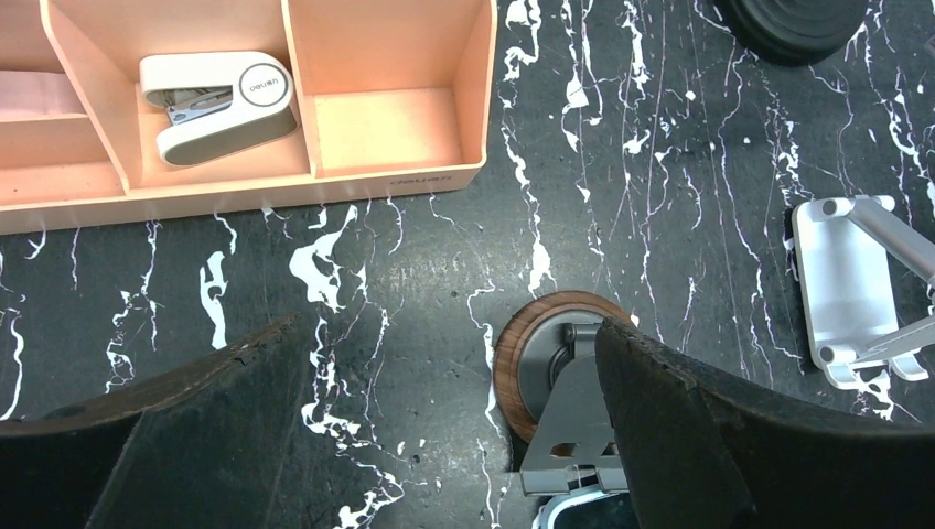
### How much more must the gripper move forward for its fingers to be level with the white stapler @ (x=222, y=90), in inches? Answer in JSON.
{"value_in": 4.5}

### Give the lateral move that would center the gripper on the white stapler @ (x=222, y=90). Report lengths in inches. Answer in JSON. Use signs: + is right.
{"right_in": -4.1}

